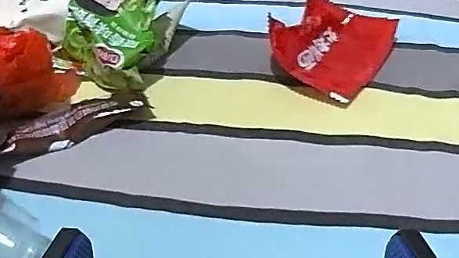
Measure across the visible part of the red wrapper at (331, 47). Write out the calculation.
Real size: about 7.3 cm
Opposite edges: (269, 26), (381, 65)
Size in pixels = sqrt((381 - 269)^2 + (65 - 26)^2) = 119 px
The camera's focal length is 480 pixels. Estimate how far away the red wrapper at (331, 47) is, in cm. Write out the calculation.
Depth = focal length * real size / size in pixels = 480 * 7.3 / 119 = 29.4 cm
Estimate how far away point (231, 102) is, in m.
0.262
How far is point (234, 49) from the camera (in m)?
0.308
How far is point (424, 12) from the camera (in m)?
0.355
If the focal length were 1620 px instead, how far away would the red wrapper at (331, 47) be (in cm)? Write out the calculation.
Depth = focal length * real size / size in pixels = 1620 * 7.3 / 119 = 99.4 cm
